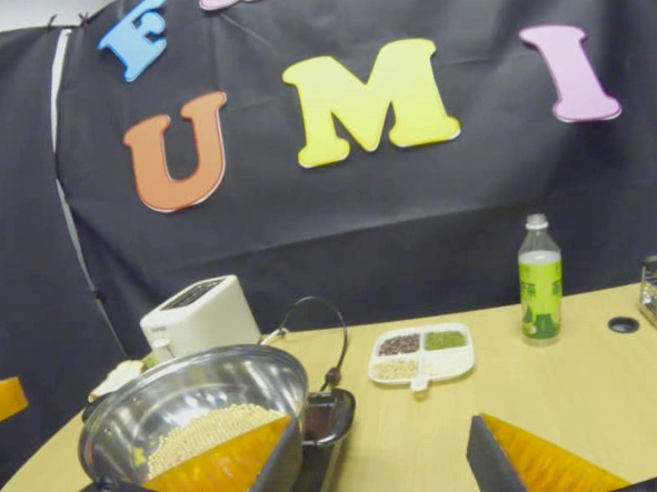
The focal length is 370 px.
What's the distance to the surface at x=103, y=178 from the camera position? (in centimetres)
In camera coordinates, the surface at x=103, y=178 has a depth of 79.1 centimetres.
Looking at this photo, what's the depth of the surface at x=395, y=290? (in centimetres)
From the viewpoint of this photo, the surface at x=395, y=290 is 76.5 centimetres away.
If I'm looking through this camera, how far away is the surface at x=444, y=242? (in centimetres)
In camera coordinates, the surface at x=444, y=242 has a depth of 72.2 centimetres.
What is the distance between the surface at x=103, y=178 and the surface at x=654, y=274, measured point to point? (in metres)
The 3D distance between the surface at x=103, y=178 and the surface at x=654, y=274 comes to 1.187 metres.
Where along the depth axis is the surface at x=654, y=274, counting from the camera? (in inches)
The estimated depth of the surface at x=654, y=274 from the camera is 14.5 inches.
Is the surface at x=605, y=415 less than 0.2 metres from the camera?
no
